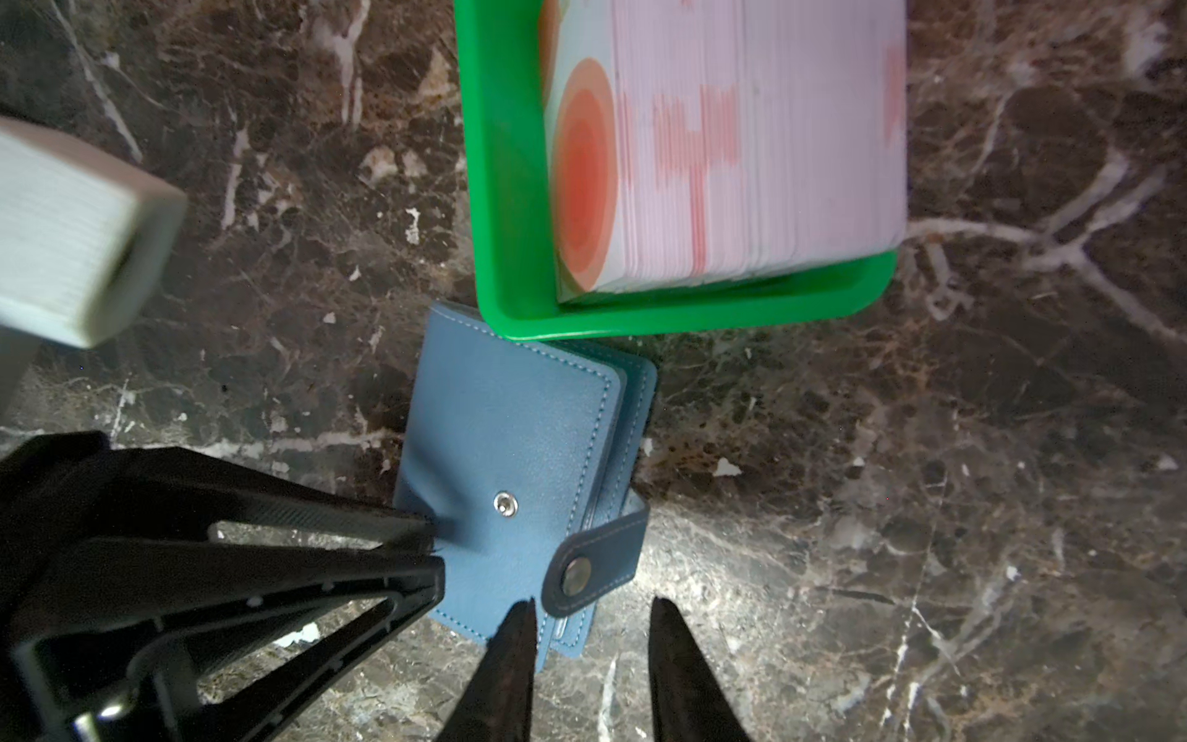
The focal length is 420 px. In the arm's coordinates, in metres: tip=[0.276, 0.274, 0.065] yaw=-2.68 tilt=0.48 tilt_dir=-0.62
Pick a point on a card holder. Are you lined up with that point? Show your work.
Card holder: at (525, 415)
Spot straight below the gripper: (609, 572)
Gap right in the picture ≈ -0.029 m
Gap up in the picture ≈ 0.038 m
Picture right, in the arm's axes = (cos(yaw), sin(yaw)) = (cos(-2.68), sin(-2.68)) = (-0.895, -0.445)
Picture up, in the arm's axes = (-sin(yaw), cos(yaw)) = (0.445, -0.895)
Move = gap right × picture right + gap up × picture up = -0.029 × (-0.895, -0.445) + 0.038 × (0.445, -0.895) = (0.043, -0.021) m
Goal = tip + move = (0.276, 0.274) + (0.043, -0.021) = (0.319, 0.253) m
Distance to move = √(0.043² + (-0.021)²) = 0.048 m
Lined up (within 0.02 m)? 0.048 ≥ 0.02, so no
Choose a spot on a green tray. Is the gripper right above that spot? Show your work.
Green tray: at (521, 307)
Spot straight below the gripper: (609, 572)
Gap right in the picture ≈ -0.024 m
Gap up in the picture ≈ 0.068 m
Picture right, in the arm's axes = (cos(yaw), sin(yaw)) = (cos(-2.68), sin(-2.68)) = (-0.895, -0.445)
Picture up, in the arm's axes = (-sin(yaw), cos(yaw)) = (0.445, -0.895)
Move = gap right × picture right + gap up × picture up = -0.024 × (-0.895, -0.445) + 0.068 × (0.445, -0.895) = (0.052, -0.050) m
Goal = tip + move = (0.276, 0.274) + (0.052, -0.050) = (0.328, 0.224) m
Distance to move = √(0.052² + (-0.050)²) = 0.072 m
Lined up (within 0.02 m)? 0.072 ≥ 0.02, so no
